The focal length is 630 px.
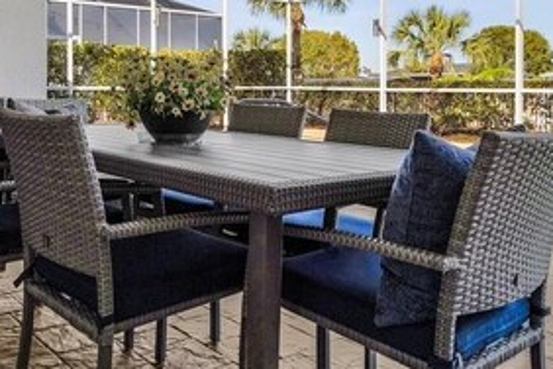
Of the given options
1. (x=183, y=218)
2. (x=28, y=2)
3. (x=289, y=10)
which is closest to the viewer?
(x=183, y=218)

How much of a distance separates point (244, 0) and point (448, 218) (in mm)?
9098

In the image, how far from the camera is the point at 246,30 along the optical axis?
10.6 m

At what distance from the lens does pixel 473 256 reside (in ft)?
4.62

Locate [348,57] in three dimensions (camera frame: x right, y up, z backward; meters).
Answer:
(1.18, 2.15, -10.66)

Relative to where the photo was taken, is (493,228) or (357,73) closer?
(493,228)

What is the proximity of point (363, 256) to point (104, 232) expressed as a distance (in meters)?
0.78

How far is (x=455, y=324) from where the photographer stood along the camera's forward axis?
4.72ft

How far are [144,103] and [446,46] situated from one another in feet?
31.7

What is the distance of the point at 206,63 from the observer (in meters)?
2.33

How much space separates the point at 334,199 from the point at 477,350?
17.7 inches

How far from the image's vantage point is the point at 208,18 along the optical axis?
10203 millimetres

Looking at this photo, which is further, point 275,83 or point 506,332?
point 275,83

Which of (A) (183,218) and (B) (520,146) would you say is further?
(A) (183,218)

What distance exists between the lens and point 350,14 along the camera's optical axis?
1030 cm

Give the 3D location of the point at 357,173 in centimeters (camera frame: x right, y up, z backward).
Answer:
(21, 4, -170)

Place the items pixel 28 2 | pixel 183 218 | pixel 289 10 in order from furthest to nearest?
pixel 289 10 → pixel 28 2 → pixel 183 218

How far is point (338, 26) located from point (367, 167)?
9.13 m

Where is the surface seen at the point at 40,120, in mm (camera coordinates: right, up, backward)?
(-590, 159, -1518)

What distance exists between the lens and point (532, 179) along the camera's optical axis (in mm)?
1483

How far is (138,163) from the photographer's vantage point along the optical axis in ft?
6.06

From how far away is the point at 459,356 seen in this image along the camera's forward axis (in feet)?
4.79

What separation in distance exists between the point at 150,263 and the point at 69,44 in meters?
7.32
